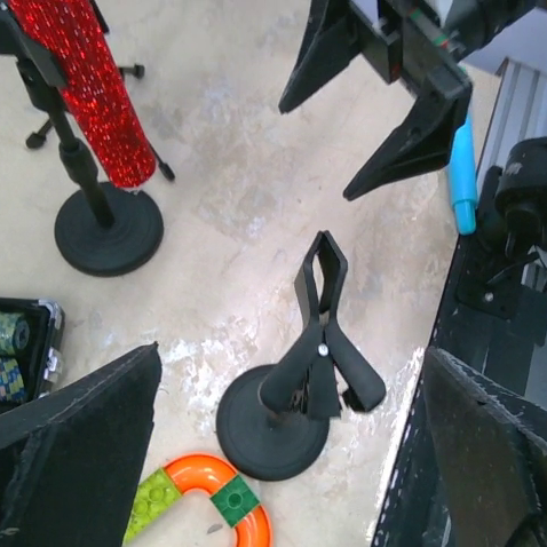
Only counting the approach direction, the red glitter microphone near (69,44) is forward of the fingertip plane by 20 cm.
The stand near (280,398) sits 19 cm from the camera.
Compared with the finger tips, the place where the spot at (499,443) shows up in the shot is lower.
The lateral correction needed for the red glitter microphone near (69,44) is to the left.
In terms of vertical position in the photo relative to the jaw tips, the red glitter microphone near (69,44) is further up.
